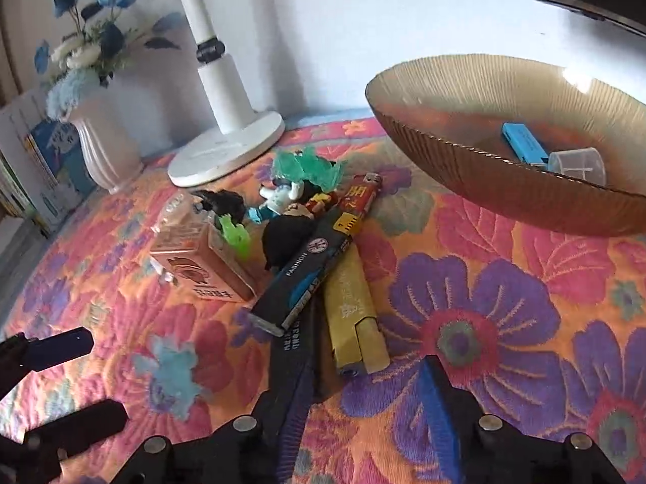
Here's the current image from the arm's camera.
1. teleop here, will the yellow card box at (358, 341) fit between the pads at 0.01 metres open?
no
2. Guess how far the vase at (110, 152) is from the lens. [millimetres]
Its depth is about 316 millimetres.
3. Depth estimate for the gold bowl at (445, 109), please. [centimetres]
The camera is 26.6 centimetres from the gold bowl at (445, 109).
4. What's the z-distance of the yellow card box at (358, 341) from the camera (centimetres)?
Maybe 13.7 centimetres.
